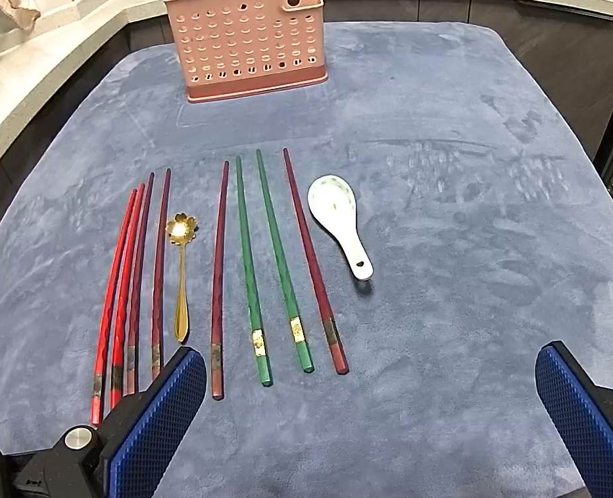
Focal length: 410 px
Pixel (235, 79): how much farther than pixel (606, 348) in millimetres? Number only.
250
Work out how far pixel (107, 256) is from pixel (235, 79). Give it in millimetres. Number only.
271
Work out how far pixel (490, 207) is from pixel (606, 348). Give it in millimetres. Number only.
158
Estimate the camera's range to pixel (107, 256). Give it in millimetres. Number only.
349
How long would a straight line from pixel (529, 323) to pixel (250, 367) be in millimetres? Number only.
198
